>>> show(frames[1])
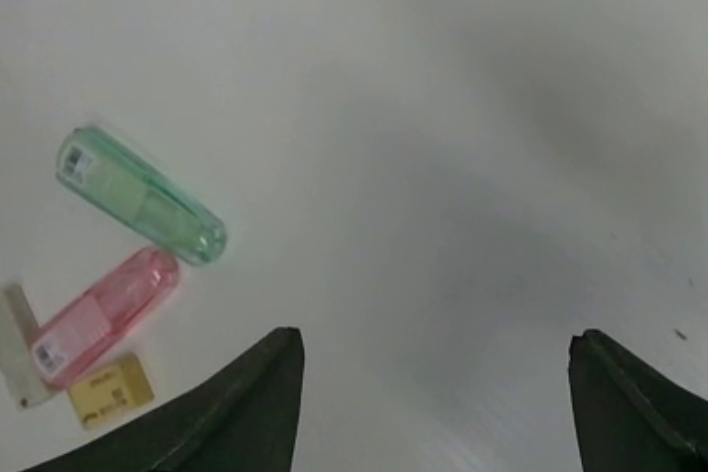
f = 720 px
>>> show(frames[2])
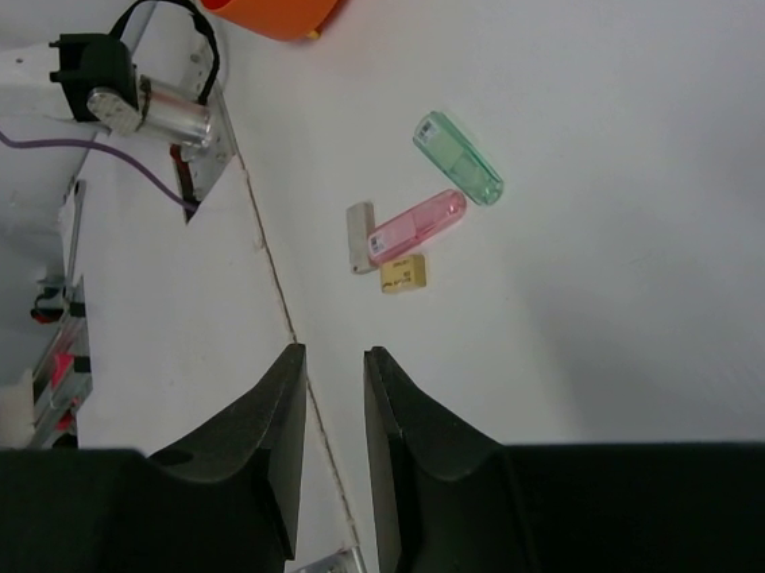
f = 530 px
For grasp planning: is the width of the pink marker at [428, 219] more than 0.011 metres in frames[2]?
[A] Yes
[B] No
A

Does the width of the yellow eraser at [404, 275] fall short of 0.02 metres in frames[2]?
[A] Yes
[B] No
B

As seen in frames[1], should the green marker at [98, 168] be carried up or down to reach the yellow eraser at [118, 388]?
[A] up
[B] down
B

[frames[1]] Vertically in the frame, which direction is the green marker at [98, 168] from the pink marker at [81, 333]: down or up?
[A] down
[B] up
B

